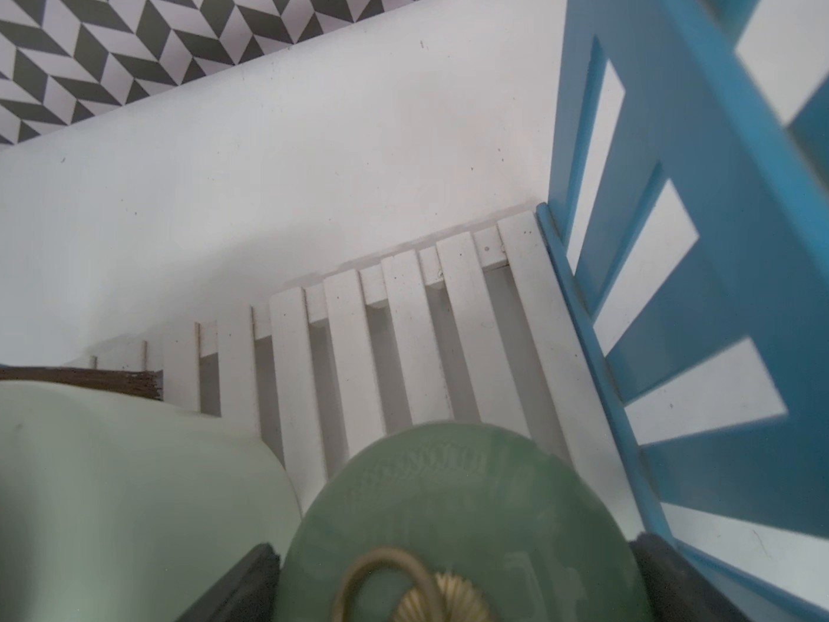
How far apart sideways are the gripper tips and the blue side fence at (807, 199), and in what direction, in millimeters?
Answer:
Estimate: 52mm to the right.
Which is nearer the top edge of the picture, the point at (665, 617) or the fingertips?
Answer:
The fingertips are closer to the top edge than the point at (665, 617).
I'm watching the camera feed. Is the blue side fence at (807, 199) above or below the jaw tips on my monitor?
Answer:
The blue side fence at (807, 199) appears above the jaw tips in the frame.
